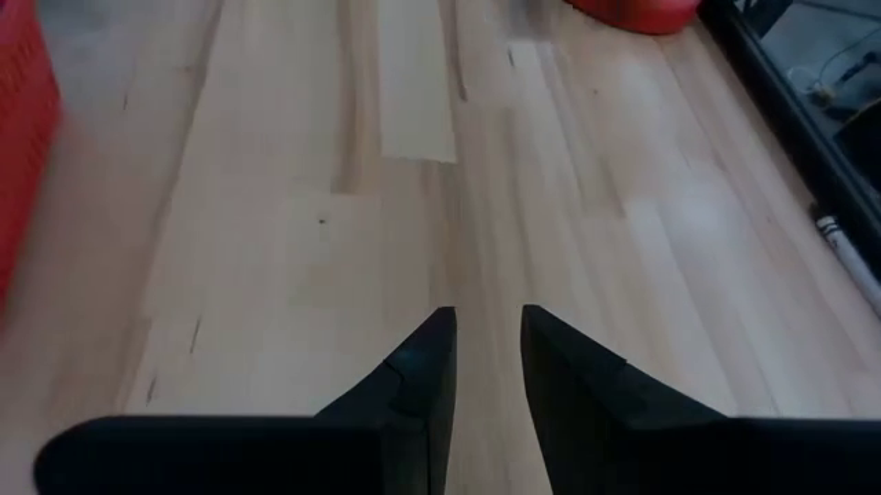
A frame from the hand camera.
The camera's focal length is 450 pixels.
The approach-axis offset between the TCP and the red basket @ (29,88) is 9.1 centimetres.
The sideways and vertical offset from the gripper's axis to the red basket @ (29,88) is 17.6 centimetres left and 5.4 centimetres up.
